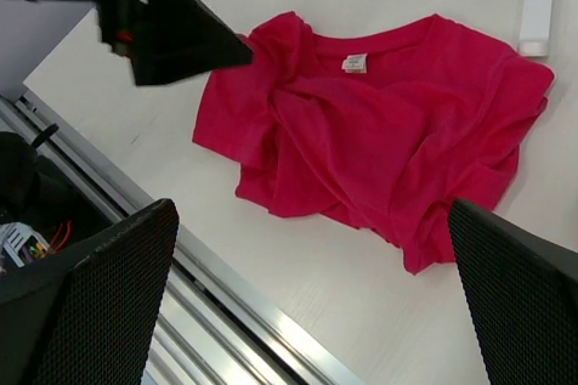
How far does the white tag seen at column 355, row 63 sit from the gripper fingertips? [metres] Tell me briefly. Answer: The white tag seen at column 355, row 63 is 0.42m away.
In the photo, does the t-shirt seen at column 372, row 130 appear to the left of the hand? Answer: nope
Along the approach direction, how far must the gripper still advance to reach the t-shirt seen at column 372, row 130? [metres] Tell me briefly. Answer: Estimated 0.24m.
